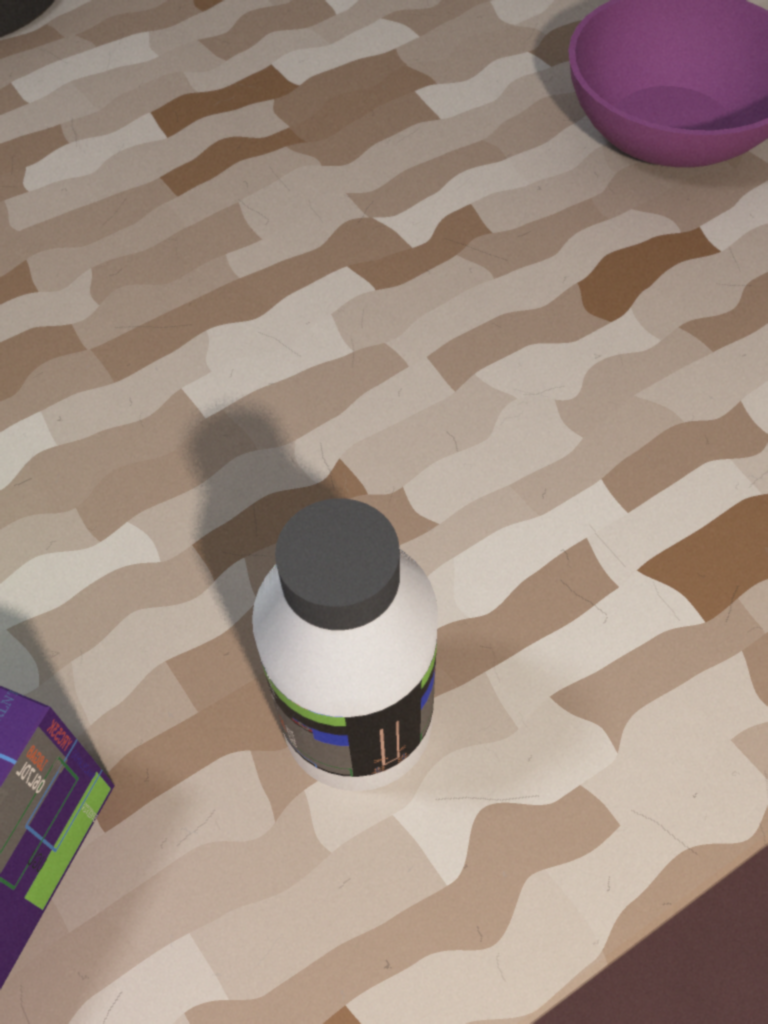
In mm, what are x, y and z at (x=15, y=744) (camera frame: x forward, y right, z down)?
(263, -95, 60)

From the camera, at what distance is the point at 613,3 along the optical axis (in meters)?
0.48

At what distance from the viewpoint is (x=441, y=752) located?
332 millimetres

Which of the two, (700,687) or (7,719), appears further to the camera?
(700,687)

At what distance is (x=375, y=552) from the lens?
9.62 inches

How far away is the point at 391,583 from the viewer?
24.3 cm

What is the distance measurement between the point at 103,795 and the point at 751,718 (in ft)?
0.69

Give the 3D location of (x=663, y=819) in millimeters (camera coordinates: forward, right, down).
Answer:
(319, 88, 96)

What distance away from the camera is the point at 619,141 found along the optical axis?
0.46m

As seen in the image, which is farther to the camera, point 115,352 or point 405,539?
point 115,352

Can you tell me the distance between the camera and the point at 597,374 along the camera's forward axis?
1.359 ft

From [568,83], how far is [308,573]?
0.37m

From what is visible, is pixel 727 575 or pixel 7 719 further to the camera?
pixel 727 575

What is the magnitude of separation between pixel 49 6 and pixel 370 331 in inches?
11.67

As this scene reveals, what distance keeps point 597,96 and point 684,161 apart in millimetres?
48

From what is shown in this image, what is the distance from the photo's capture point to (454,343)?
0.42 m

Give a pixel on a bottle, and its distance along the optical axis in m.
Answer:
[348, 645], 0.252 m

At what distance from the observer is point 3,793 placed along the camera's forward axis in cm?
26.0
